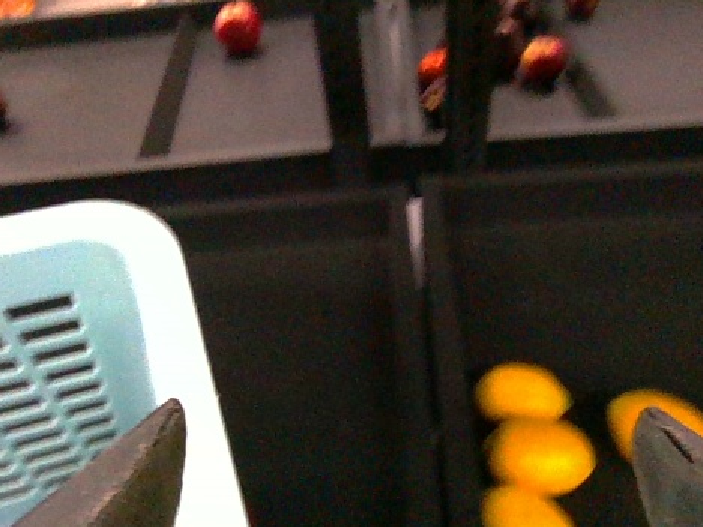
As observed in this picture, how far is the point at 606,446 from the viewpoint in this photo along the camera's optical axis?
537 mm

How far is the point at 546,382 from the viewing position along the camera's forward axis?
54.6 cm

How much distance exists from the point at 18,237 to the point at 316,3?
1.728ft

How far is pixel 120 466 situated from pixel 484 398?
51.0cm

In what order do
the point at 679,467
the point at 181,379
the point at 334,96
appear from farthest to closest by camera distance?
the point at 334,96 → the point at 181,379 → the point at 679,467

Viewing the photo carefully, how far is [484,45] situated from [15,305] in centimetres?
59.3

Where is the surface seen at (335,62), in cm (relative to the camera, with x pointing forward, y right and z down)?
(70.0, -1.8, -23.2)

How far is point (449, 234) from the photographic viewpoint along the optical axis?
0.78 metres

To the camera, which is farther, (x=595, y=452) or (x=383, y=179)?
(x=383, y=179)

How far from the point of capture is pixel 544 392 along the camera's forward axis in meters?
0.54

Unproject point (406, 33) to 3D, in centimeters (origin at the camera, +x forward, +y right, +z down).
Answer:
(112.1, 10.1, -42.4)

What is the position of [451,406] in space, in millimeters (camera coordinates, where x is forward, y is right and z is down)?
(515, 87, 124)

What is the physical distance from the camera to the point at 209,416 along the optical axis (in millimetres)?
171

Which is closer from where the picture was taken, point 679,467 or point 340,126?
point 679,467

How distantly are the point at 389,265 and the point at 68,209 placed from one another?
1.590 ft

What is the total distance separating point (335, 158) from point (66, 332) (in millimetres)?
567

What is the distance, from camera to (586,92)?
993 mm

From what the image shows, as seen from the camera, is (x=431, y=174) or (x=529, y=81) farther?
(x=529, y=81)

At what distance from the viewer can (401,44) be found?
1079mm

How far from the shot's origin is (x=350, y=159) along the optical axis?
2.551 feet

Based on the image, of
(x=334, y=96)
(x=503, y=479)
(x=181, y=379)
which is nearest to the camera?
(x=181, y=379)

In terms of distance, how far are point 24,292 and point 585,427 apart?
19.68 inches

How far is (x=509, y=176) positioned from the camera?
756mm
